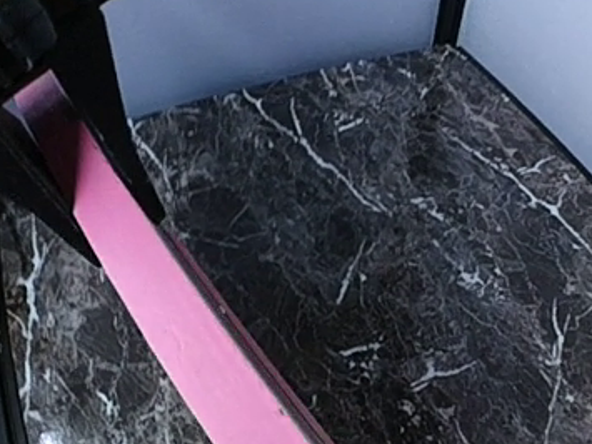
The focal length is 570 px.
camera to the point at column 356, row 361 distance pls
~509 mm
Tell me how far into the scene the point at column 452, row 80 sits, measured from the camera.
~802 mm
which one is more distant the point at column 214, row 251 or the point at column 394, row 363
the point at column 214, row 251
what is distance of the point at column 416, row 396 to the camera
~484 mm
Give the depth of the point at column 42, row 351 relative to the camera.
~509 mm
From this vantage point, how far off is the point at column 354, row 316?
~539 mm
